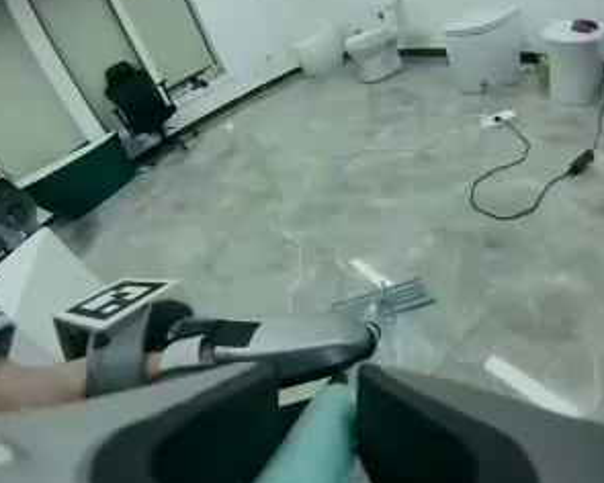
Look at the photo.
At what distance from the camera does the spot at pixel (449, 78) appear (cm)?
217.9cm
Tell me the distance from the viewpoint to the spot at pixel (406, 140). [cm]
170.9cm
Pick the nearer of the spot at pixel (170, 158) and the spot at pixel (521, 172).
the spot at pixel (521, 172)
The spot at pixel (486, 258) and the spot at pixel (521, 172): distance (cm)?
54.1cm
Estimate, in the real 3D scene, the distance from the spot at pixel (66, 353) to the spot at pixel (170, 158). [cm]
335.2cm
